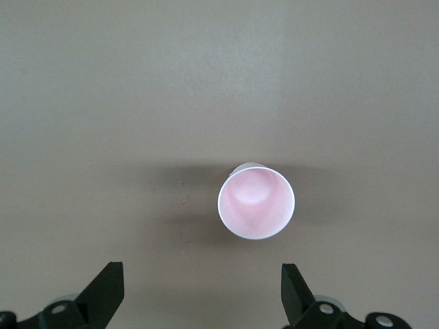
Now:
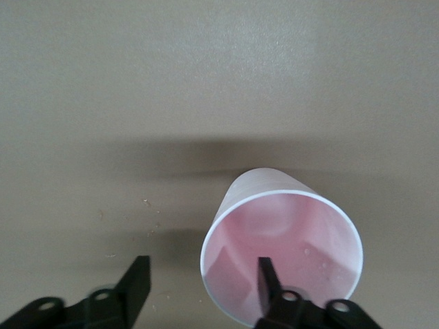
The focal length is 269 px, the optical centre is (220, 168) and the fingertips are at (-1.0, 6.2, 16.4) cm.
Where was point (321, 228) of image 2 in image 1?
[280, 193]
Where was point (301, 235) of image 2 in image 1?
[272, 200]
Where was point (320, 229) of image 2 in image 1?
[280, 194]
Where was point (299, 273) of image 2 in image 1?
[267, 218]
